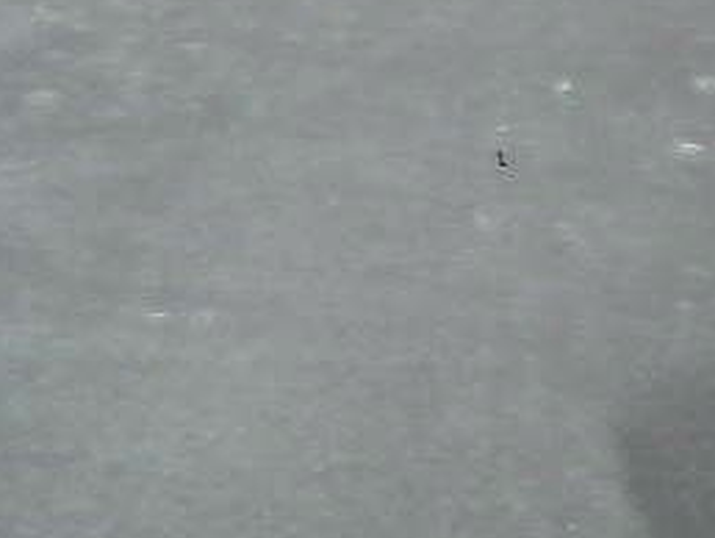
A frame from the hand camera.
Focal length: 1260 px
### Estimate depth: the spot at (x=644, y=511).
I'd say 0.32 meters.

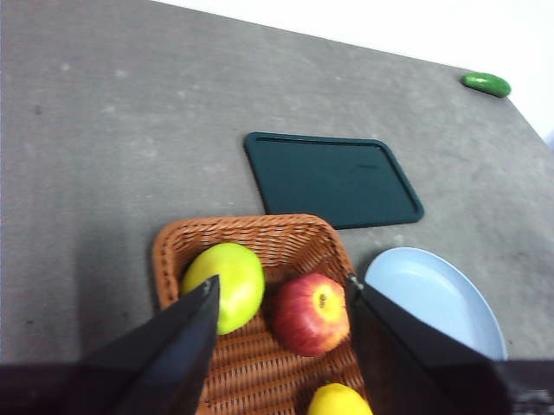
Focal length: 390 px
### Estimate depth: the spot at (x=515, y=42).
I'd say 1.00 meters.

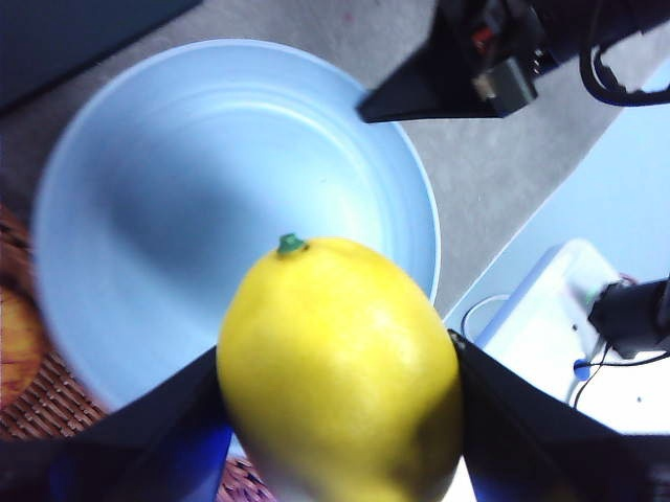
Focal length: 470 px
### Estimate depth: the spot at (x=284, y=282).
I'd say 0.11 meters.

